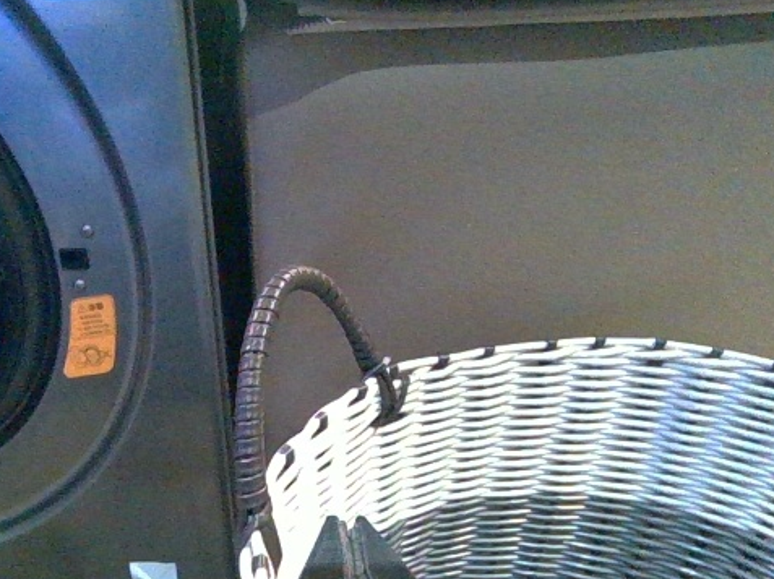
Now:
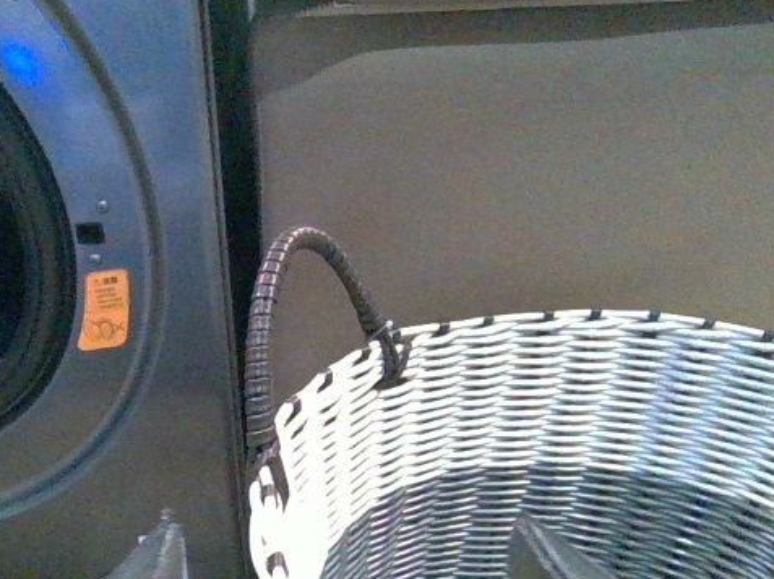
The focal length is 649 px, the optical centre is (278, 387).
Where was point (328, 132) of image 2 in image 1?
[321, 153]
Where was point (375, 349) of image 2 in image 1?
[372, 386]
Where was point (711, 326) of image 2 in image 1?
[719, 355]
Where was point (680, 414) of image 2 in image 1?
[686, 443]
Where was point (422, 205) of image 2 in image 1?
[420, 228]
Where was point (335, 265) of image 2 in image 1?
[329, 303]
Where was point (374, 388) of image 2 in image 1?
[370, 426]
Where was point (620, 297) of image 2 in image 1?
[624, 321]
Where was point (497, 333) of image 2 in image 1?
[498, 364]
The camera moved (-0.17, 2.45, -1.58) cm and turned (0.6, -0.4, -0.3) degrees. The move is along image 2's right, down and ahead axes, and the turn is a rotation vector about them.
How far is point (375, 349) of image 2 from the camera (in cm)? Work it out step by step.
Same point in image 1: (372, 386)
Lens distortion: small
With the camera's turn undone = (372, 386) rotated by (-0.6, 0.4, 0.3) degrees = (377, 393)
Disparity in y = 393 - 349 = 44 px
Pixels from centre = 393 - 387 = 6 px
Depth = (focal length * move down - pixels from centre * move ahead) / disparity = (649 * 2.45 - 6 * (-1.58)) / 44 = (1590.05 - (-9.48)) / 44 = 1599.53 / 44 = 36.4 cm
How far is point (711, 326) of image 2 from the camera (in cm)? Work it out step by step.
Same point in image 1: (719, 355)
Lens distortion: small
With the camera's turn undone = (719, 355) rotated by (-0.6, 0.4, 0.3) degrees = (726, 364)
Disparity in y = 364 - 326 = 38 px
Pixels from centre = 364 - 387 = -23 px
Depth = (focal length * move down - pixels from centre * move ahead) / disparity = (649 * 2.45 - (-23) * (-1.58)) / 38 = (1590.05 - 36.34) / 38 = 1553.71 / 38 = 40.9 cm
